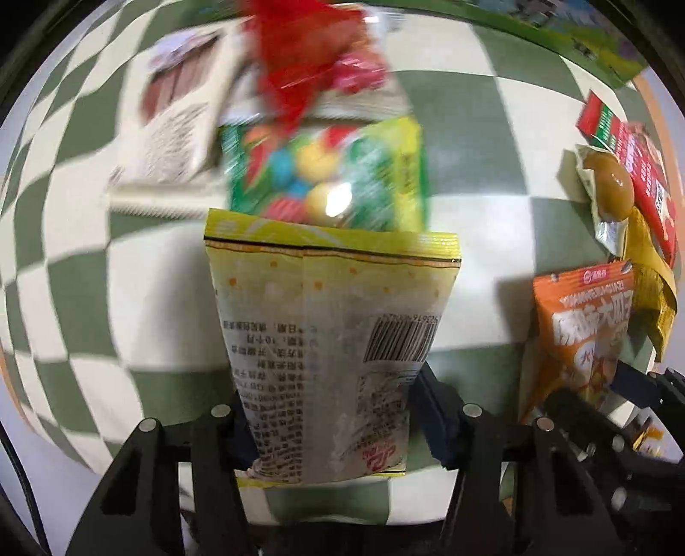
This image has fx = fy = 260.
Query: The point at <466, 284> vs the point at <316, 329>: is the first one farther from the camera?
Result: yes
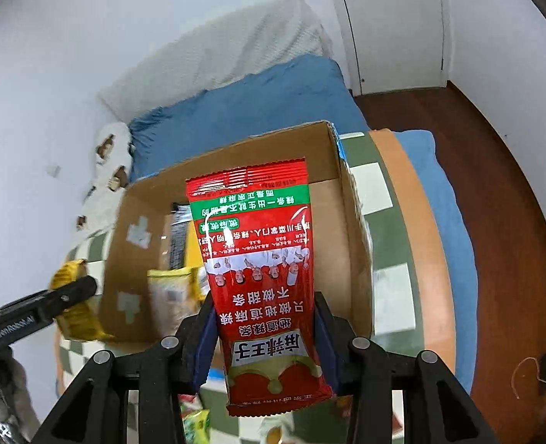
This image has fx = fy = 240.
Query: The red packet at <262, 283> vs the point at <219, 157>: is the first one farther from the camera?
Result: no
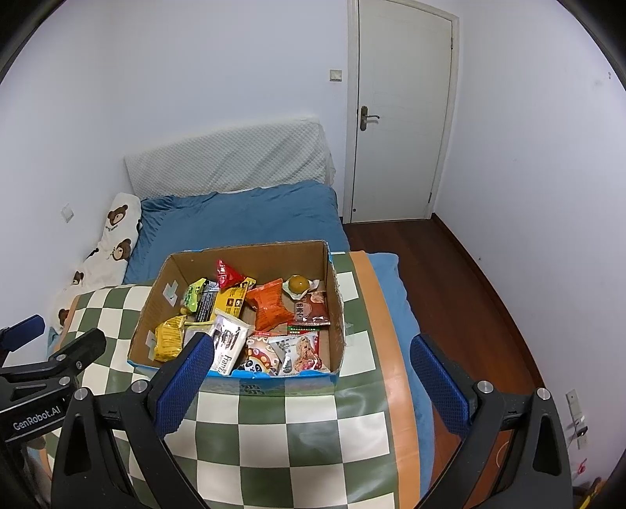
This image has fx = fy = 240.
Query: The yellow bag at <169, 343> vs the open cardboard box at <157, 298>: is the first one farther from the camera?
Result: no
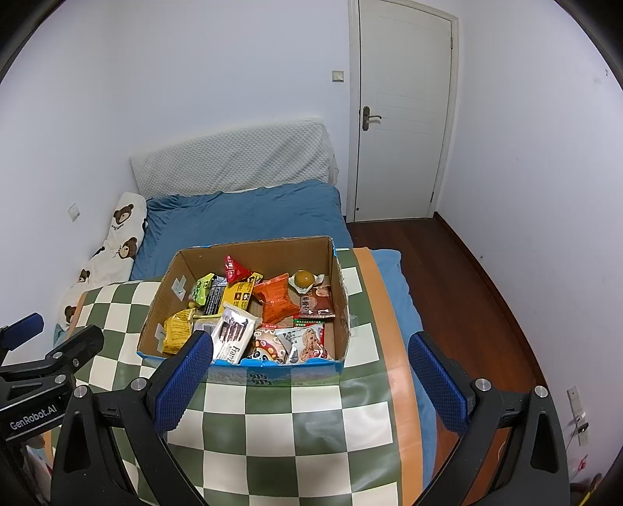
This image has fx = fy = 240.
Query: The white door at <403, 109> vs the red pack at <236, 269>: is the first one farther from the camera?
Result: yes
